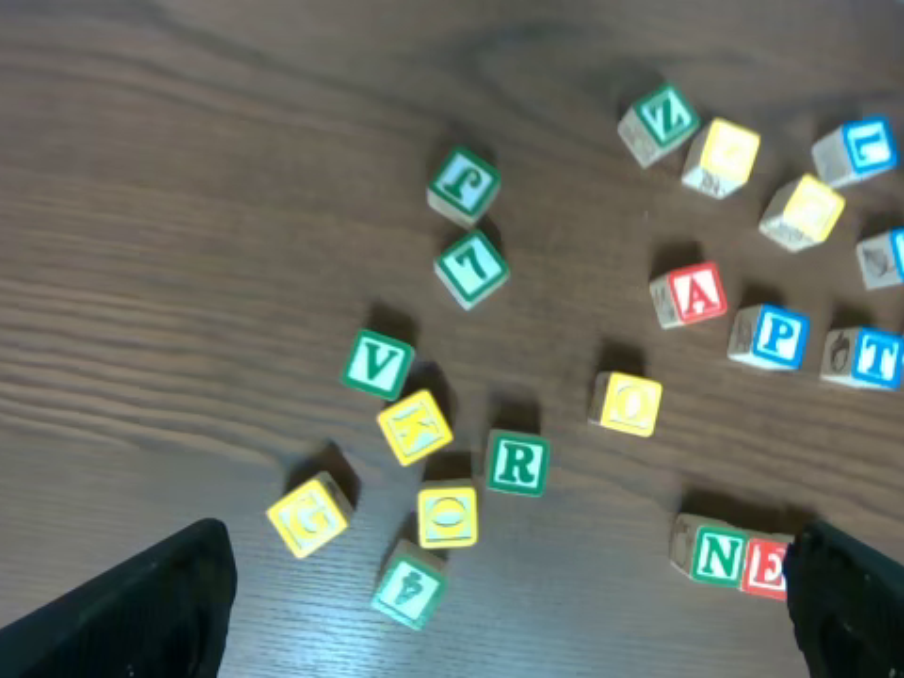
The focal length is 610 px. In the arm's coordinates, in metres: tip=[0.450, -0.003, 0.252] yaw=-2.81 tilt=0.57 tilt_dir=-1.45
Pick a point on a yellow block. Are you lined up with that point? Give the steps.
Yellow block: pixel (415, 426)
Where the gripper would land: (445, 449)
Offset right in the picture ≈ -0.016 m
Offset up in the picture ≈ 0.011 m
Picture right, in the arm's axes = (cos(yaw), sin(yaw)) = (cos(-2.81), sin(-2.81)) = (-0.946, -0.326)
Picture up, in the arm's axes = (-sin(yaw), cos(yaw)) = (0.326, -0.946)
Move = offset right * picture right + offset up * picture up = -0.016 * (-0.946, -0.326) + 0.011 * (0.326, -0.946) = (0.019, -0.005) m
Target = tip + move = (0.450, -0.003) + (0.019, -0.005) = (0.469, -0.008) m
Length of the move = sqrt(0.019^2 + (-0.005)^2) = 0.01965 m
Lined up (within 0.02 m)? 0.01965 < 0.02, so yes
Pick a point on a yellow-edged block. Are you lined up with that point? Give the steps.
Yellow-edged block: pixel (309, 515)
Where the gripper would land: (445, 449)
Offset right in the picture ≈ -0.068 m
Offset up in the picture ≈ -0.034 m
Picture right, in the arm's axes = (cos(yaw), sin(yaw)) = (cos(-2.81), sin(-2.81)) = (-0.946, -0.326)
Picture up, in the arm's axes = (-sin(yaw), cos(yaw)) = (0.326, -0.946)
Move = offset right * picture right + offset up * picture up = -0.068 * (-0.946, -0.326) + (-0.034) * (0.326, -0.946) = (0.053, 0.054) m
Target = tip + move = (0.450, -0.003) + (0.053, 0.054) = (0.503, 0.051) m
Length of the move = sqrt(0.053^2 + 0.054^2) = 0.076 m
Lined up (within 0.02 m)? 0.076 >= 0.02, so no
